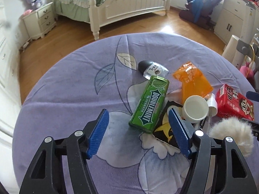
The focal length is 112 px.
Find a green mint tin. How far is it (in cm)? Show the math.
Location: (149, 104)
Edge pixels: (140, 98), (161, 108)
Size in the image = sqrt((161 - 140)**2 + (108 - 98)**2) = 23 px
True size ~ 3.1 cm
Distance from the camera = focal length * true size / size in the image = 112 * 3.1 / 23 = 15.1 cm
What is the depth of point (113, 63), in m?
0.196
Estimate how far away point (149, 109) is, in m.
0.138
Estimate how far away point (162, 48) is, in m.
0.232
